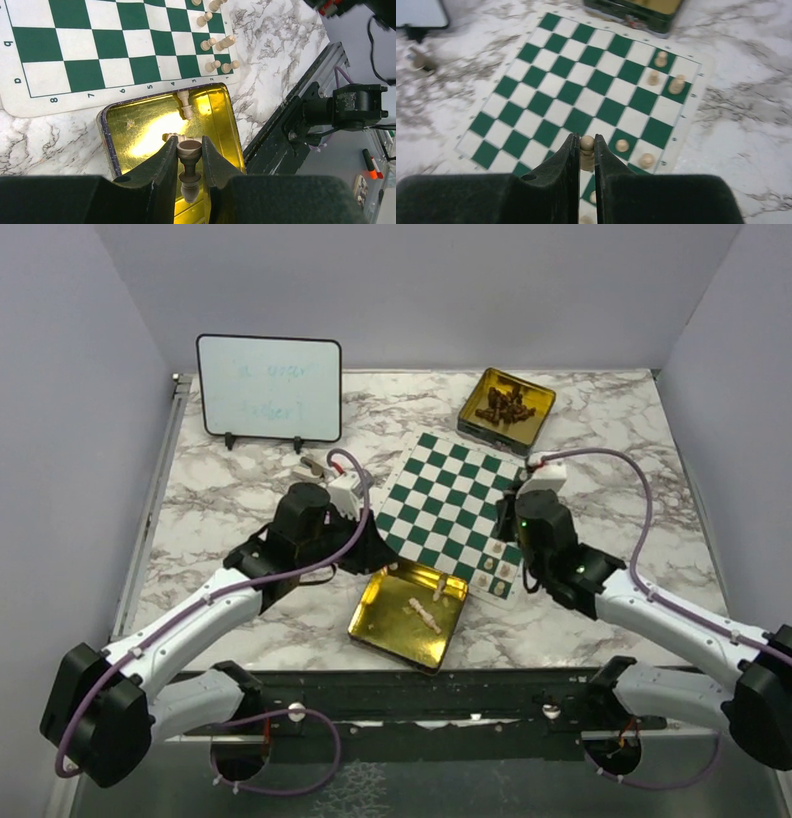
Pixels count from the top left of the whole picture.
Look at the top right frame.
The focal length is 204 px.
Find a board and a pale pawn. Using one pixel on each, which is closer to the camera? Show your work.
Board: pixel (583, 79), depth ≈ 33.3 cm
Pale pawn: pixel (586, 145), depth ≈ 14.4 cm
Comparison: 14.4 < 33.3
Answer: pale pawn
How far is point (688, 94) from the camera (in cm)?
30.1
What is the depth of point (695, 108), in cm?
29.3
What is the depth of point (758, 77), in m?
0.294
